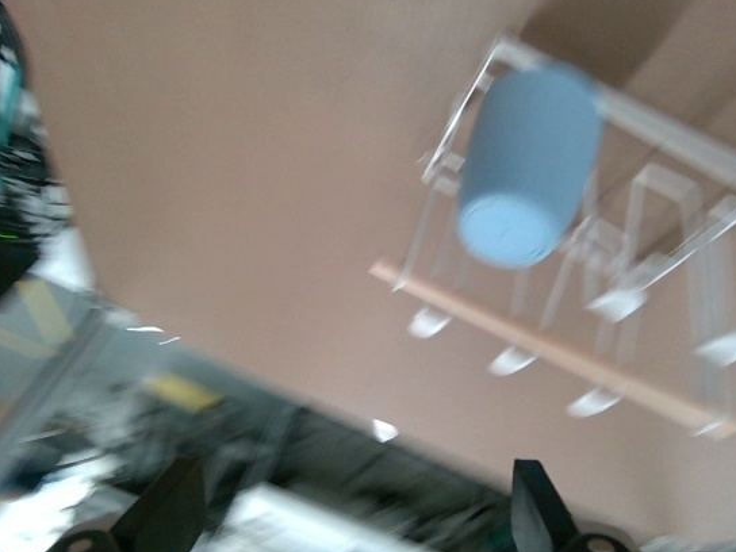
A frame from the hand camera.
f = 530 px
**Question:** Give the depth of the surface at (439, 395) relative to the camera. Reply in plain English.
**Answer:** Estimated at 30.5in.

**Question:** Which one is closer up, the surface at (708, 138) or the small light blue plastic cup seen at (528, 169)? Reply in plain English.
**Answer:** Closer: the small light blue plastic cup seen at (528, 169)

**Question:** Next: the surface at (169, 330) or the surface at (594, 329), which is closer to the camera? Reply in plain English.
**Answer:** The surface at (594, 329) is nearer.

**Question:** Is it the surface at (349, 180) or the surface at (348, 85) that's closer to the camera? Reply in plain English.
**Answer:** The surface at (348, 85) is nearer.

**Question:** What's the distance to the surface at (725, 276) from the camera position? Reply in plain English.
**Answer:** Estimated at 17.3in.

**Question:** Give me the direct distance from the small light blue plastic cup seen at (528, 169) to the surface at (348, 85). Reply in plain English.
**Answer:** ~8.4in

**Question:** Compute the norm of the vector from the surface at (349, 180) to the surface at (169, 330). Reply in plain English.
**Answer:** Straight line: 21.6in.

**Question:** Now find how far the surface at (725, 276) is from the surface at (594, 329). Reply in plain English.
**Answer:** Roughly 5.6in in a straight line.

